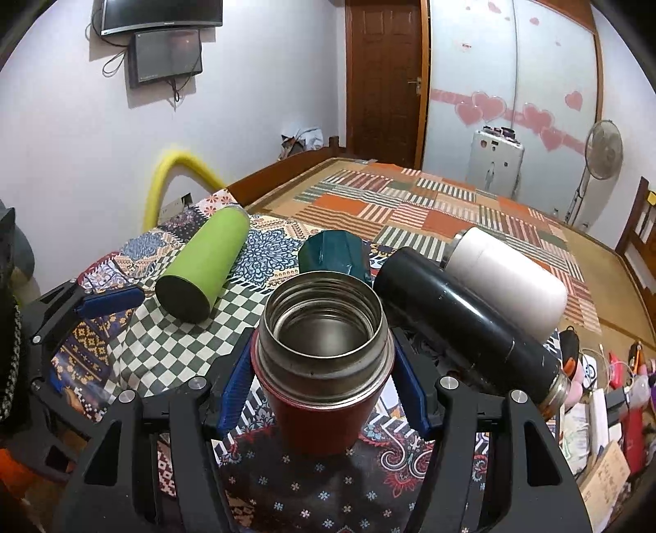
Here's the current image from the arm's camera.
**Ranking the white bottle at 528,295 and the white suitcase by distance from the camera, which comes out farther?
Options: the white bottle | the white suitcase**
the white suitcase

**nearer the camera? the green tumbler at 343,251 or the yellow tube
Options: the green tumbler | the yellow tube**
the green tumbler

